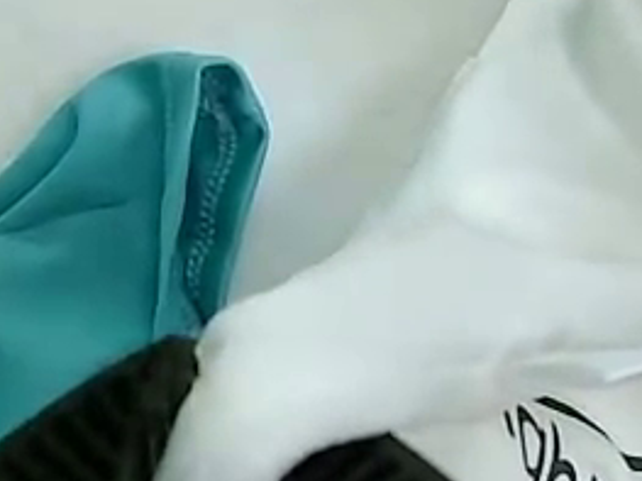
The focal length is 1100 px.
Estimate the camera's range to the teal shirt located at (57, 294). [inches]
~10.2 in
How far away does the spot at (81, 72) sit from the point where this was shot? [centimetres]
~27.4 cm
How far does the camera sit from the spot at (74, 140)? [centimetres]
~25.5 cm
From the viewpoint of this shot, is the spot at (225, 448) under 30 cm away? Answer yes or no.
Yes
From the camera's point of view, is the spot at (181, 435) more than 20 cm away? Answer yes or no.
No
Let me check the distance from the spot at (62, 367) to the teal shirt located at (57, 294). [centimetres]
~2.0 cm
